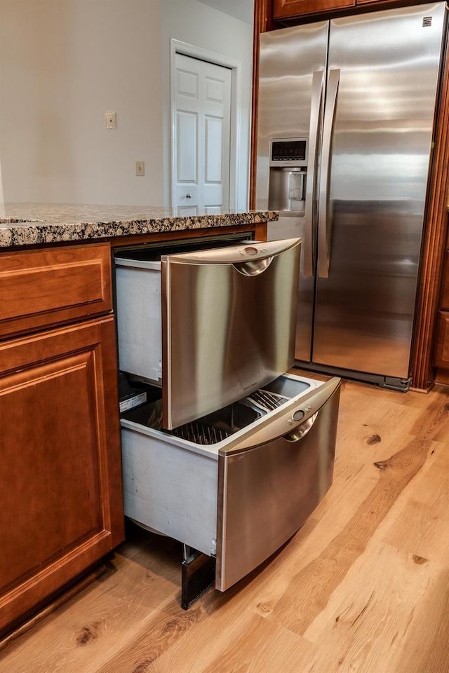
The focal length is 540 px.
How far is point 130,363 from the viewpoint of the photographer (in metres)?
1.31

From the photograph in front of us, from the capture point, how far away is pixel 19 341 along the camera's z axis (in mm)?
1021

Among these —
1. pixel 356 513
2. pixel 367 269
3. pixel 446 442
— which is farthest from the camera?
pixel 367 269

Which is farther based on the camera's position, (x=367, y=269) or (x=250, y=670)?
(x=367, y=269)

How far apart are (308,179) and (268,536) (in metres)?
1.90

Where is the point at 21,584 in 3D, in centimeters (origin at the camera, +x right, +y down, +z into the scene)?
(-42, 51, 112)

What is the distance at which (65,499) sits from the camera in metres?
1.18

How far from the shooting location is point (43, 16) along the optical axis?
2.83 m

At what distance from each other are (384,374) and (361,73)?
1.42 metres

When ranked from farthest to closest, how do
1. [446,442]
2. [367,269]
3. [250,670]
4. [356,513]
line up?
[367,269] > [446,442] > [356,513] > [250,670]

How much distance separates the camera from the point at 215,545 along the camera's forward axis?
1202 millimetres

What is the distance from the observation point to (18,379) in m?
1.03

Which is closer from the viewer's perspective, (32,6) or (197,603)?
(197,603)

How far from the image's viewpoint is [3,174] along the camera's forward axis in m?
2.80

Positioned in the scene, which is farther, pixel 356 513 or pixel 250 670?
pixel 356 513

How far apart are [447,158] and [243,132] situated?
2922 millimetres

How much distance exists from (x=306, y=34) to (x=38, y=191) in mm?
1585

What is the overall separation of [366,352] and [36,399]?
200 centimetres

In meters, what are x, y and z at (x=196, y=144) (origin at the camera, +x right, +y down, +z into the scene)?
(-0.23, -1.61, 4.55)

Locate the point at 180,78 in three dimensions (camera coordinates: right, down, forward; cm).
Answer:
(-34, -202, 425)

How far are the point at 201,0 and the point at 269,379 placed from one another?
12.7 ft

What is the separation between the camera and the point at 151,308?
1.23 meters

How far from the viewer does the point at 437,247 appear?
252cm
